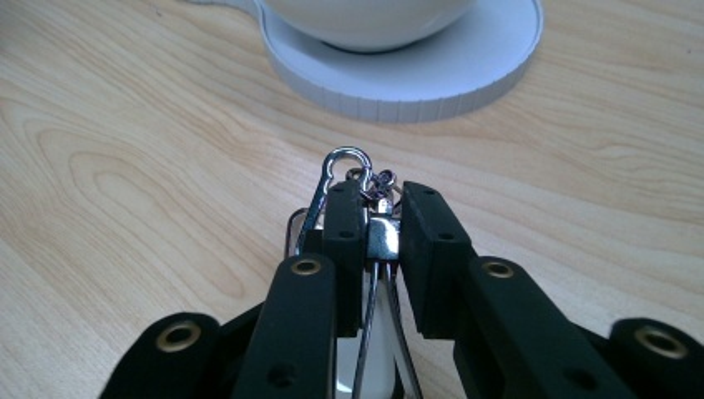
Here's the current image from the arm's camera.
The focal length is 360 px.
> how much deeper in the frame is the spot at [140, 15] than the spot at [440, 280]
Along the optical axis, the spot at [140, 15] lies beyond the spot at [440, 280] by 0.169 m.
> Compute the depth of the spot at [65, 381] in camera coordinates.
The range from the camera to the spot at [65, 381] is 0.130 m.
> Work out how far the spot at [681, 369] is from the camera's viewpoint.
From where the picture was taken, the spot at [681, 369] is about 0.053 m away.
